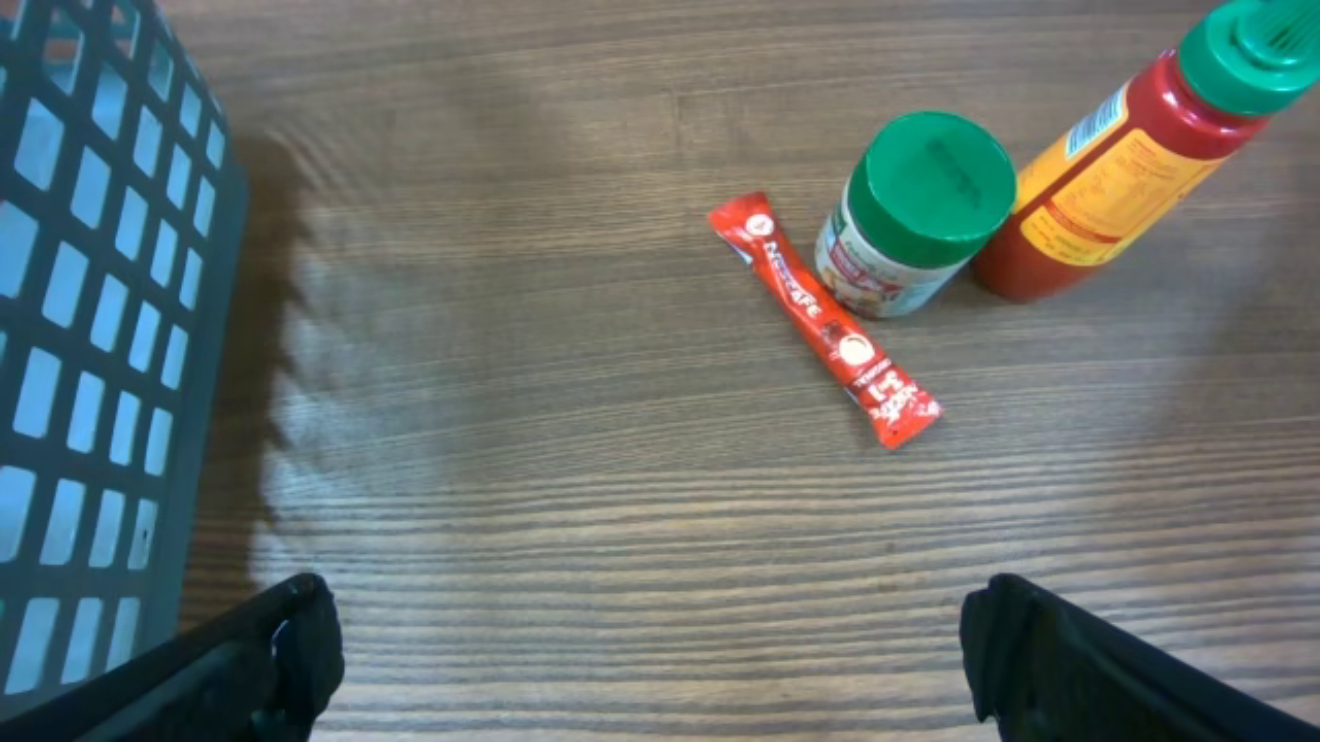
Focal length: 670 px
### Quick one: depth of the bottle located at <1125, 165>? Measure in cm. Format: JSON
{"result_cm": 27}

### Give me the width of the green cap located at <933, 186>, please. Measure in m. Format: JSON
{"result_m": 0.06}

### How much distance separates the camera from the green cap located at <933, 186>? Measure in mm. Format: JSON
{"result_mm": 281}

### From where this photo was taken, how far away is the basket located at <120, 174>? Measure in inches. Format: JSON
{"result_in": 10}

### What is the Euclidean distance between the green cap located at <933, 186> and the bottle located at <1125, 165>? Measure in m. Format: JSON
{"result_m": 0.07}

